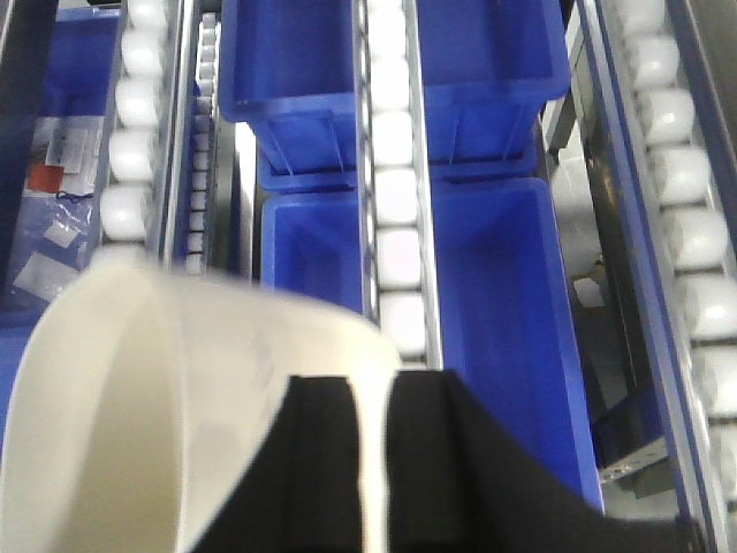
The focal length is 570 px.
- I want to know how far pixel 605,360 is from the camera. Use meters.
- about 1.037 m
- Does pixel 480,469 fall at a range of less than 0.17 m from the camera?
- yes
